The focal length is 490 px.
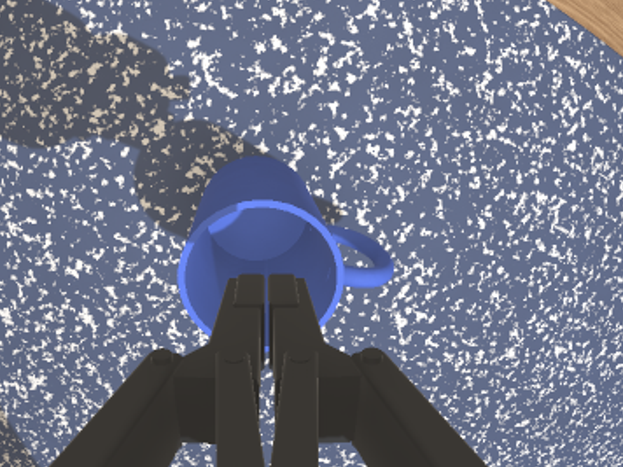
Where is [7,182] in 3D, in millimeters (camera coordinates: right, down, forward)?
(-201, -31, 284)

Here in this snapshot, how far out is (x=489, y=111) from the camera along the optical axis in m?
0.311

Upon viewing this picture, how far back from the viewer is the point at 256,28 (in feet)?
0.907

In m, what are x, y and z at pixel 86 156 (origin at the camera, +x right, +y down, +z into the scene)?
(-0.142, -0.048, 0.286)

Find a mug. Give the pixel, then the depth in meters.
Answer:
[268, 242], 0.315 meters

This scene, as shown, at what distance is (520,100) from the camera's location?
0.311 metres

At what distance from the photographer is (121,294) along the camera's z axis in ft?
1.043

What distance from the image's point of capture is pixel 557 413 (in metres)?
0.409

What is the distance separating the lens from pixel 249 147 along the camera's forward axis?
11.76 inches

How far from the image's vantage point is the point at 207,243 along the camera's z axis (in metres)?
0.287

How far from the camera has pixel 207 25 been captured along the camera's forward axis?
272 mm
